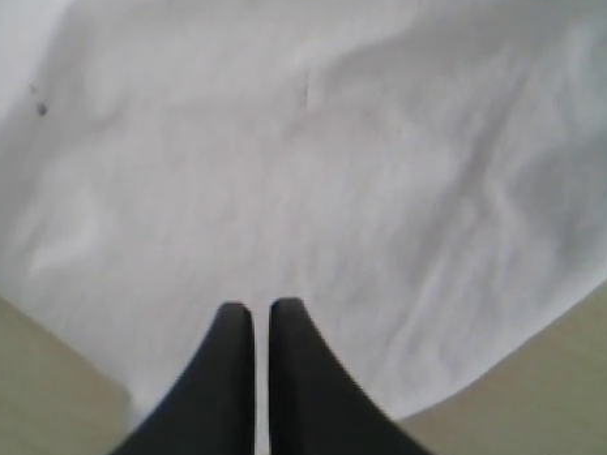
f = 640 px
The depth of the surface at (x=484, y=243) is 196 mm.
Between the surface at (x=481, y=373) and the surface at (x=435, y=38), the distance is 103 mm.
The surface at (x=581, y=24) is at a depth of 191 mm.
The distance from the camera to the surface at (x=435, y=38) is 203 mm.
